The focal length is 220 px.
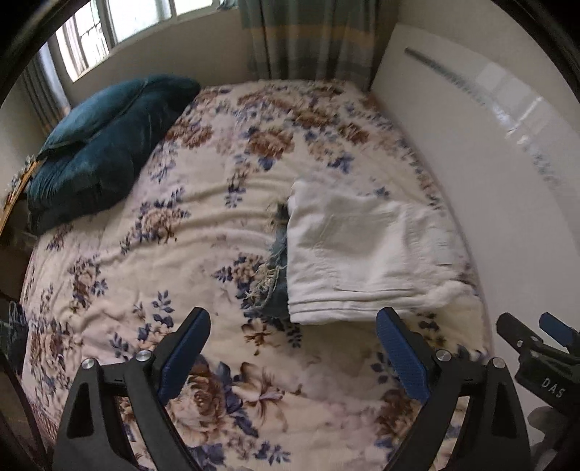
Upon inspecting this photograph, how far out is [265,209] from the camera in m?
0.499

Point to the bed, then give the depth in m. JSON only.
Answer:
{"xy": [152, 261], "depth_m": 0.430}

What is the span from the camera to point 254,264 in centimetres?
43.3

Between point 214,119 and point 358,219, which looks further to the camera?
point 214,119

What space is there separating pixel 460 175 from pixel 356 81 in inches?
38.19

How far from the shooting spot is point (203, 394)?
1.040 feet

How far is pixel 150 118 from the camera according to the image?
66.4 centimetres

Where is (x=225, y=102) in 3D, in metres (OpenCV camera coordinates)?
(-0.291, -0.618, 0.779)

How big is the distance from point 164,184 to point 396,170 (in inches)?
29.41

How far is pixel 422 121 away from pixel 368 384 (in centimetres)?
98.4

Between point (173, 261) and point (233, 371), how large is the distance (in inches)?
10.18

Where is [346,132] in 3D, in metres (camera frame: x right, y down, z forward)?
(0.192, -0.408, 0.703)

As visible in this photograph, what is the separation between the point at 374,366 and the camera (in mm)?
373

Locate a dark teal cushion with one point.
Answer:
[98, 145]

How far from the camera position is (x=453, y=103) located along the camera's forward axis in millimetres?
531

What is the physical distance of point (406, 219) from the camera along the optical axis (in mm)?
373

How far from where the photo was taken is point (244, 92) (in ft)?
2.685

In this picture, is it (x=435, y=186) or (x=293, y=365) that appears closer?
(x=293, y=365)

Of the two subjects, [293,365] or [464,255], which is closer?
[293,365]
